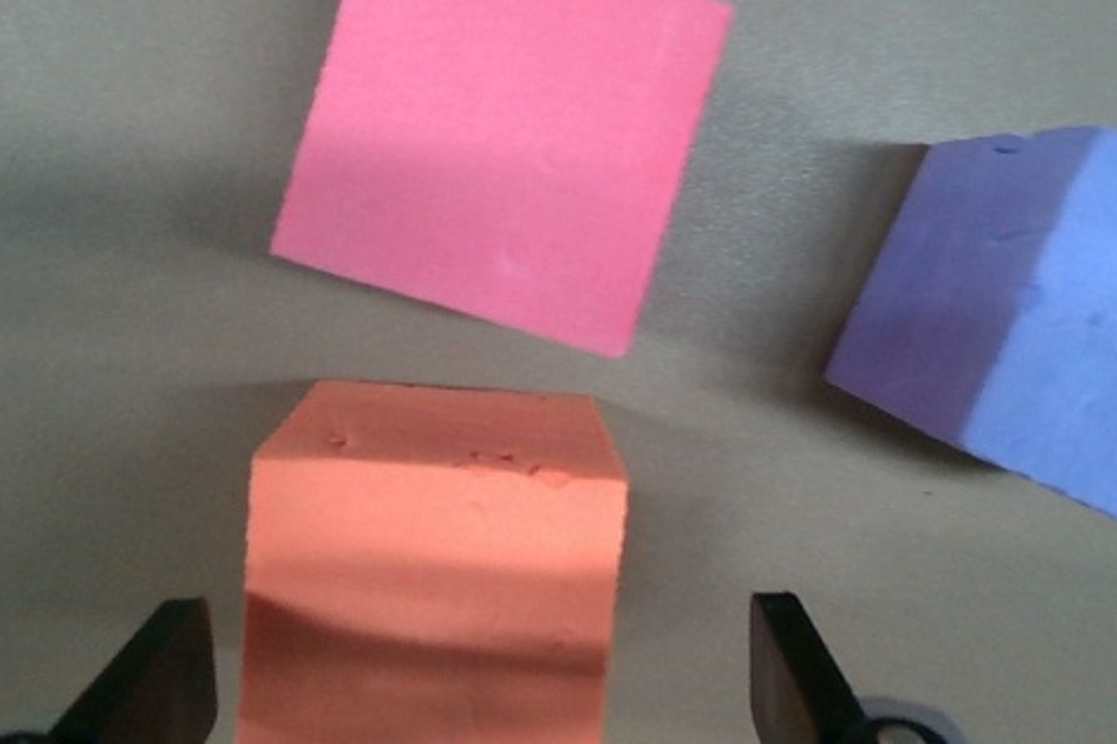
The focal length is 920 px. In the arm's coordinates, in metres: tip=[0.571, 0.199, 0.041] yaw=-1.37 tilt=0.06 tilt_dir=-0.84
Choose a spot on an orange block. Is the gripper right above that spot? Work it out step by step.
Orange block: pixel (430, 615)
Going straight down, the gripper lands at: (483, 608)
Gap right in the picture ≈ -0.009 m
Gap up in the picture ≈ 0.007 m
Picture right, in the arm's axes = (cos(yaw), sin(yaw)) = (cos(-1.37), sin(-1.37)) = (0.199, -0.980)
Picture up, in the arm's axes = (-sin(yaw), cos(yaw)) = (0.980, 0.199)
Move = gap right * picture right + gap up * picture up = -0.009 * (0.199, -0.980) + 0.007 * (0.980, 0.199) = (0.005, 0.010) m
Target = tip + move = (0.571, 0.199) + (0.005, 0.010) = (0.576, 0.209) m
Distance to move = sqrt(0.005^2 + 0.010^2) = 0.011 m
Lined up (within 0.02 m)? 0.011 < 0.02, so yes
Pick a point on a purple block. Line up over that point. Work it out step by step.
Purple block: pixel (1070, 331)
Going straight down, the gripper lands at: (483, 608)
Gap right in the picture ≈ 0.100 m
Gap up in the picture ≈ 0.050 m
Picture right, in the arm's axes = (cos(yaw), sin(yaw)) = (cos(-1.37), sin(-1.37)) = (0.199, -0.980)
Picture up, in the arm's axes = (-sin(yaw), cos(yaw)) = (0.980, 0.199)
Move = gap right * picture right + gap up * picture up = 0.100 * (0.199, -0.980) + 0.050 * (0.980, 0.199) = (0.069, -0.088) m
Target = tip + move = (0.571, 0.199) + (0.069, -0.088) = (0.640, 0.111) m
Distance to move = sqrt(0.069^2 + (-0.088)^2) = 0.112 m
Lined up to begin with (within 0.02 m)? 0.112 >= 0.02, so no
